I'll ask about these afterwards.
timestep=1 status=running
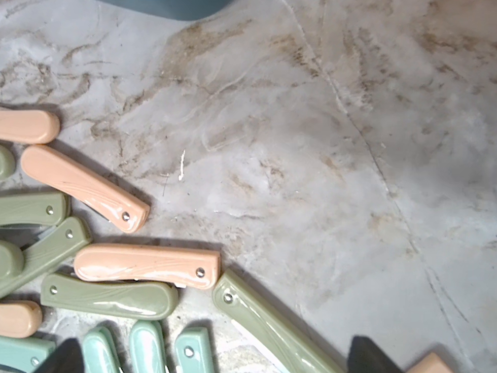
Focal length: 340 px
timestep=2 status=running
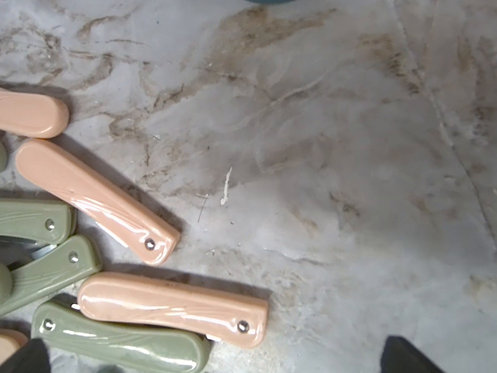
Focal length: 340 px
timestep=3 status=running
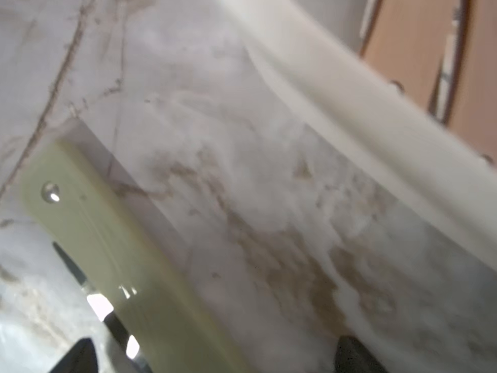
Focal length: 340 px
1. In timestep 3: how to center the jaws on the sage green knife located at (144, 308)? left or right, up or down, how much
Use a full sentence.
The gripper is lined up with the sage green knife located at (144, 308) once it moves 2.1 centimetres left and 1.2 centimetres up.
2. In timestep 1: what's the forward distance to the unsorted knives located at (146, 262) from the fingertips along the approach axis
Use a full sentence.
Ignoring sideways offset, the unsorted knives located at (146, 262) are ahead of the fingertips along the approach axis by 10.2 centimetres.
